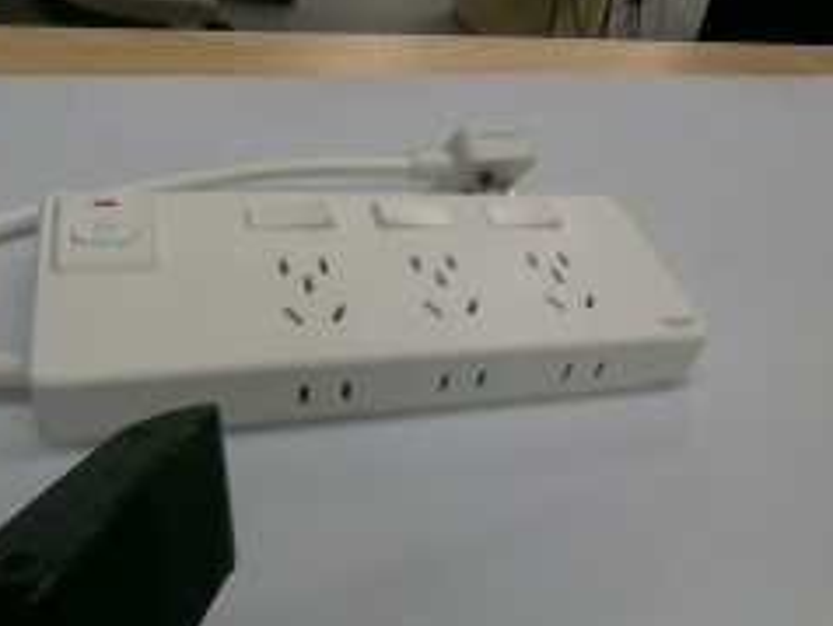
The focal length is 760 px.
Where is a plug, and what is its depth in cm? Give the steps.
Position in the image: (484, 159)
Edges: (414, 159), (533, 159)
Size in the image = 533 - 414 = 119 px
True size: about 5.0 cm
Distance from the camera = focal length * true size / size in the image = 760 * 5.0 / 119 = 31.9 cm
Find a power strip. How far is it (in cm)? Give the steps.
Position in the image: (278, 306)
Edges: (36, 320), (672, 283)
Size in the image = sqrt((672 - 36)^2 + (320 - 283)^2) = 637 px
True size: about 21.0 cm
Distance from the camera = focal length * true size / size in the image = 760 * 21.0 / 637 = 25.1 cm
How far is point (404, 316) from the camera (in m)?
0.240
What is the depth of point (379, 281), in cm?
24.8
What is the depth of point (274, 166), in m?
0.285
